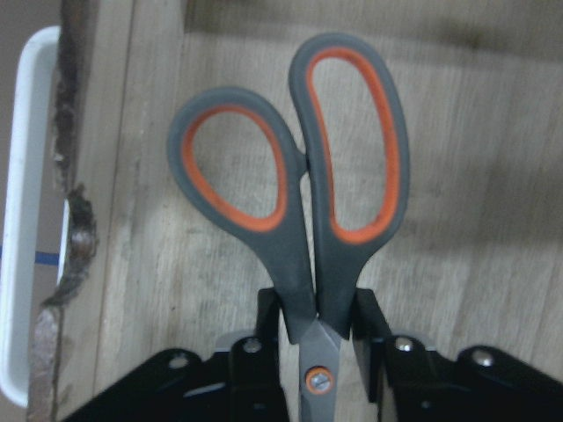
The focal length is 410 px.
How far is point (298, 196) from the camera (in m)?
0.138
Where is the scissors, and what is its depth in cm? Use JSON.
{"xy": [318, 316], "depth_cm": 15.0}
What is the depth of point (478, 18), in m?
0.198
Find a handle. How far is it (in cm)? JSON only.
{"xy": [343, 251], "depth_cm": 14.2}
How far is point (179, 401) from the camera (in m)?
0.099
